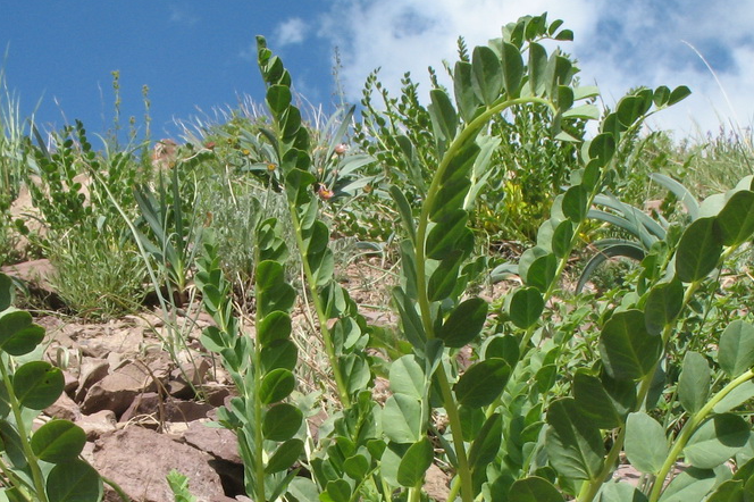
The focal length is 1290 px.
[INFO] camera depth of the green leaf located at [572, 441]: 47.4 cm
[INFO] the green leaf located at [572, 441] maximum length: 3.1 cm
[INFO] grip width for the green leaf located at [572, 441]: 2.1 cm
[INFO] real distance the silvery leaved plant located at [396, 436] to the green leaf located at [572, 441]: 7.0 cm
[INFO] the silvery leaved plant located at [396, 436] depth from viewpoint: 50.4 cm
